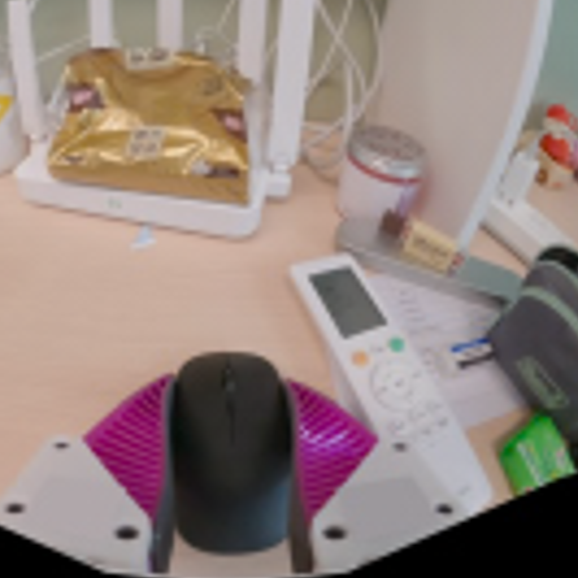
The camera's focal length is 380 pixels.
Operator: Which has the larger depth value, the spot at pixel <184, 202> or the spot at pixel <32, 423>? Tell me briefly.
Robot: The spot at pixel <184, 202>, by depth.
Operator: Using depth, how far is the spot at pixel <132, 145> from the spot at pixel <436, 210>, in centimetres? Tell me briefly.
Robot: Just about 25.5 centimetres.
Operator: What's the straight distance from the spot at pixel <293, 132> over to the spot at pixel <32, 423>, in centimetres? Tell me briefly.
Robot: About 26.6 centimetres, straight-line.
Operator: distance camera the spot at pixel <293, 132>
Give it in centimetres. Tell me briefly.
Robot: Close to 27.1 centimetres.
Operator: Can you tell me which is farther away, the spot at pixel <436, 210> or the spot at pixel <132, 145>? Answer in a sentence.
Robot: That's the spot at pixel <436, 210>.
Operator: Compute the depth of the spot at pixel <84, 397> in camera coordinates. Give it in centimetres. Answer in a sentence.
Robot: I'd estimate 18.6 centimetres.
Operator: How distant is the spot at pixel <84, 397> from the spot at pixel <267, 267>, in centimetres? Tell me briefly.
Robot: Somewhere around 15.4 centimetres.
